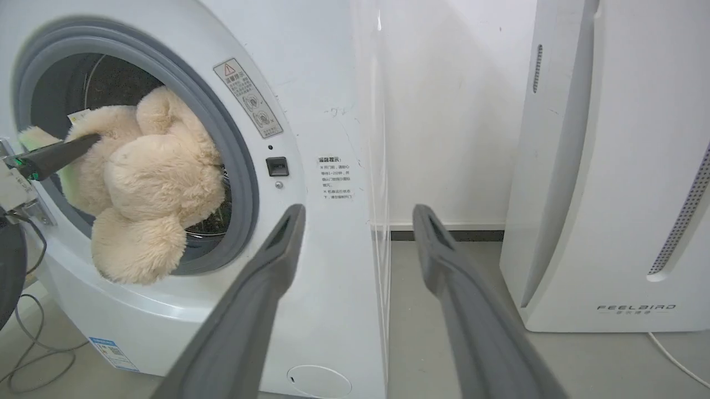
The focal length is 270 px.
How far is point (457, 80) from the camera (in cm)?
67.8
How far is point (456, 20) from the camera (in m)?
0.62
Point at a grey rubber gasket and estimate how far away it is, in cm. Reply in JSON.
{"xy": [243, 177], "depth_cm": 31.1}
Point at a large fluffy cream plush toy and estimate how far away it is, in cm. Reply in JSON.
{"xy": [150, 182], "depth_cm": 26.7}
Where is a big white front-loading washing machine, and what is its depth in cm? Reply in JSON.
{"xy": [317, 100], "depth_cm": 24.2}
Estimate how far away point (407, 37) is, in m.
0.65
